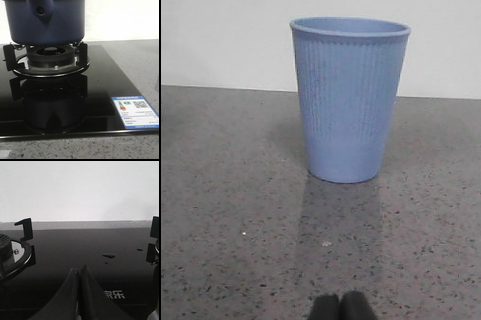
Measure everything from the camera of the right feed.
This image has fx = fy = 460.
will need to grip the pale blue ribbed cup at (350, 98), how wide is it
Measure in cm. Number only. 6.6
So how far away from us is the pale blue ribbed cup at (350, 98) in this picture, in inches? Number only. 11.8
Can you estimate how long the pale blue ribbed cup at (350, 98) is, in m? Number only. 0.122
